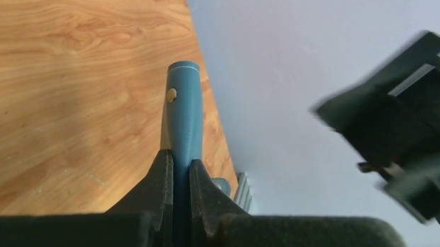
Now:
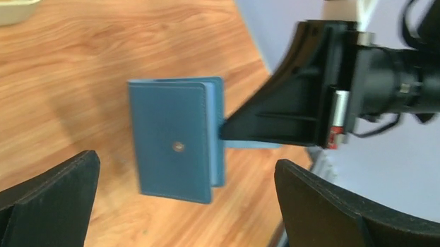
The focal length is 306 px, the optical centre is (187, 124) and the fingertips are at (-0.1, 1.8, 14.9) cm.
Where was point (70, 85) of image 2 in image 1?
[50, 83]
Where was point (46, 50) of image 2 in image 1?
[28, 34]
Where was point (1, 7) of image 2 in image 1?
out of view
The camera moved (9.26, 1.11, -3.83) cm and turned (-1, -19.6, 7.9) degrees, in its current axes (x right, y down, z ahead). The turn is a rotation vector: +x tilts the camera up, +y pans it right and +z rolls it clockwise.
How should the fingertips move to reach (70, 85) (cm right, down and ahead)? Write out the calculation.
Same point in image 1: (50, 83)
Lens distortion: small
With the camera's turn undone = (50, 83) rotated by (1, 19.6, -7.9) degrees = (158, 92)
Disparity in x = 158 - 70 = 88 px
Pixels from centre = 158 - 187 = -29 px
Depth = (focal length * move right - pixels from centre * move ahead) / disparity = (306 * 9.26 - (-29) * (-3.83)) / 88 = (2833.56 - 111.07) / 88 = 2722.49 / 88 = 30.9 cm
Right of the camera = (x - centre x) * depth / focal length = (70 - 187) * 30.9 / 306 = -11.8 cm
Down from the camera = (y - centre y) * depth / focal length = (85 - 124) * 30.9 / 306 = -3.9 cm
From the fingertips = (right, down, depth) - fingertips = (-11.8, -3.9, 30.9) - (-0.1, 1.8, 14.9) = (-11.7, -5.7, 16.0) cm
If I closed now, would that point be between the fingertips? no
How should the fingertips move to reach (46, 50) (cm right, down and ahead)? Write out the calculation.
Same point in image 1: (28, 34)
Lens distortion: small
With the camera's turn undone = (28, 34) rotated by (1, 19.6, -7.9) degrees = (134, 52)
Disparity in x = 134 - 46 = 88 px
Pixels from centre = 134 - 187 = -53 px
Depth = (focal length * move right - pixels from centre * move ahead) / disparity = (306 * 9.26 - (-53) * (-3.83)) / 88 = (2833.56 - 202.99) / 88 = 2630.57 / 88 = 29.9 cm
Right of the camera = (x - centre x) * depth / focal length = (46 - 187) * 29.9 / 306 = -13.8 cm
Down from the camera = (y - centre y) * depth / focal length = (50 - 124) * 29.9 / 306 = -7.2 cm
From the fingertips = (right, down, depth) - fingertips = (-13.8, -7.2, 29.9) - (-0.1, 1.8, 14.9) = (-13.7, -9.0, 15.0) cm
If I closed now, would that point be between the fingertips? no
